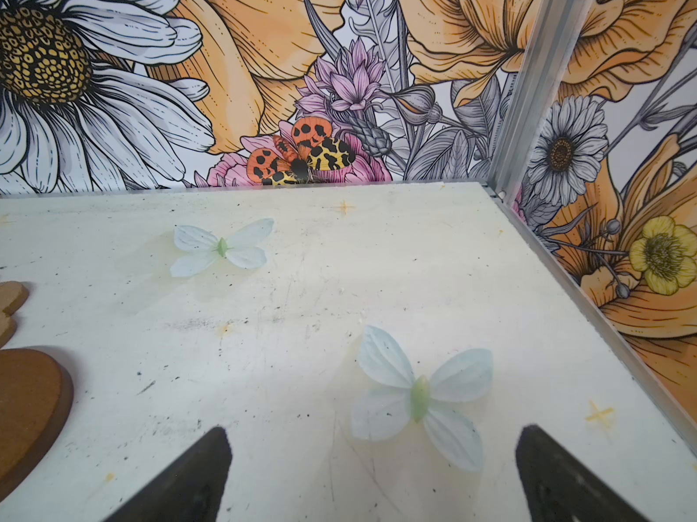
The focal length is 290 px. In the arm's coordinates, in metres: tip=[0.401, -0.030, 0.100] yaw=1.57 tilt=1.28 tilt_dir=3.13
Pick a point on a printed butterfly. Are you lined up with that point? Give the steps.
Printed butterfly: pixel (419, 397)
Going straight down, the gripper lands at: (365, 512)
Gap right in the image ≈ 0.037 m
Gap up in the image ≈ 0.060 m
Image right, in the arm's axes = (cos(yaw), sin(yaw)) = (cos(1.57), sin(1.57)) = (0.001, 1.000)
Image up, in the arm's axes = (-sin(yaw), cos(yaw)) = (-1.000, 0.001)
Move = gap right · image right + gap up · image up = 0.037 · (0.001, 1.000) + 0.060 · (-1.000, 0.001) = (-0.060, 0.037) m
Goal = tip + move = (0.401, -0.030) + (-0.060, 0.037) = (0.341, 0.007) m
Distance to move = √((-0.060)² + 0.037²) = 0.070 m
Lined up (within 0.02 m)? 0.070 ≥ 0.02, so no
